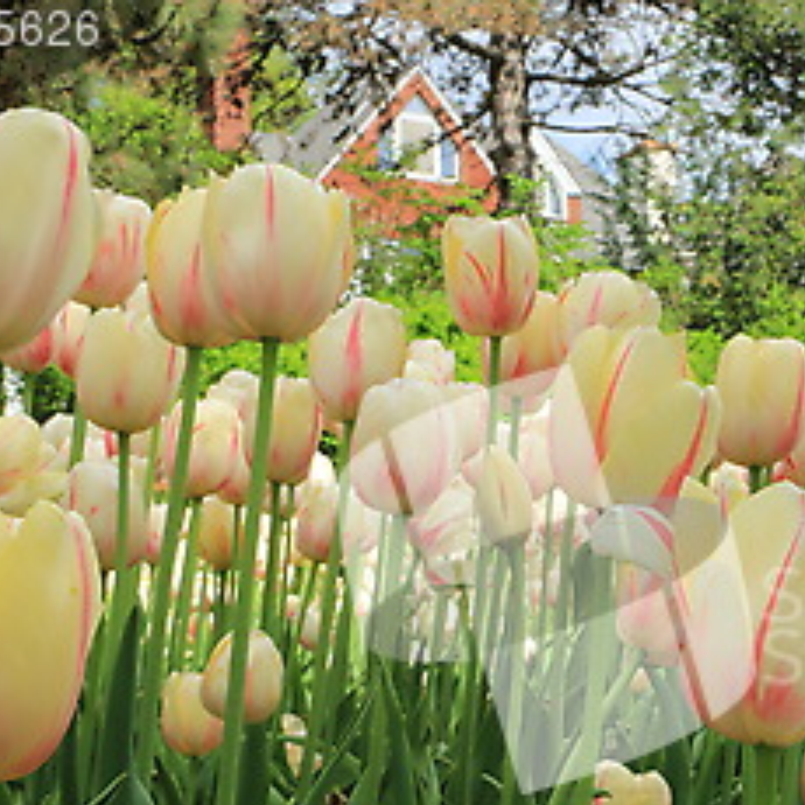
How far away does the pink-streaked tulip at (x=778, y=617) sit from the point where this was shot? 82.0 centimeters
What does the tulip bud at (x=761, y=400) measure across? 5.4 centimeters
